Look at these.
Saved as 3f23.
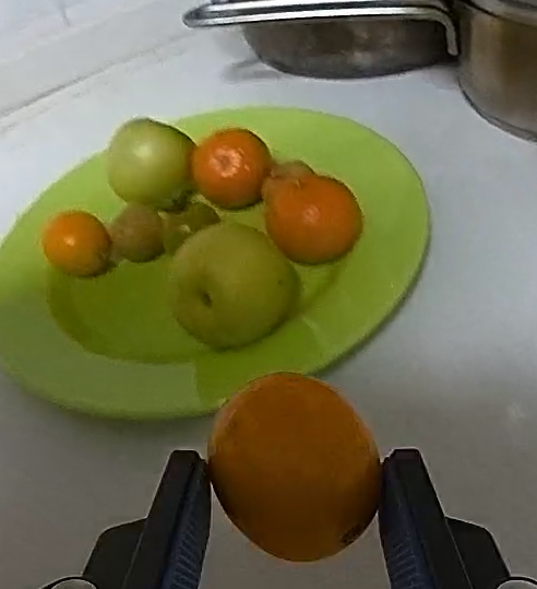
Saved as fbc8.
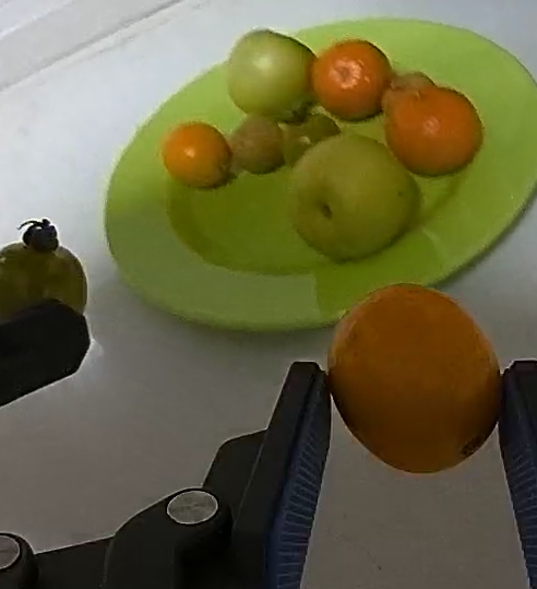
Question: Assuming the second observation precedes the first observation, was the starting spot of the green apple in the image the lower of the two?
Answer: no

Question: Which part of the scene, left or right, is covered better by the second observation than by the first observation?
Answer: left

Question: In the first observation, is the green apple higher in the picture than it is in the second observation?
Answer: no

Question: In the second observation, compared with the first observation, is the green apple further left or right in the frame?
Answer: right

